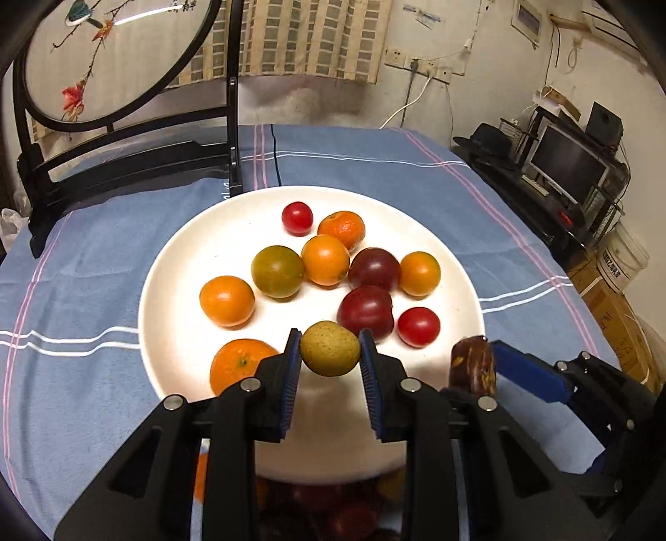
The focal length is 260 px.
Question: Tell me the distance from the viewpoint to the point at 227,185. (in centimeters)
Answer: 31.1

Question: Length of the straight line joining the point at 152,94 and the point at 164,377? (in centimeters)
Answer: 30.5

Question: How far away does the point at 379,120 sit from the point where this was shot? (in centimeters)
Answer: 93.3

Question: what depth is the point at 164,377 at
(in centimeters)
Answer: 11.4

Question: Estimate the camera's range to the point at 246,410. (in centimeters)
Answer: 6.6

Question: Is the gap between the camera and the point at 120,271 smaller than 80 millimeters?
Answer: No

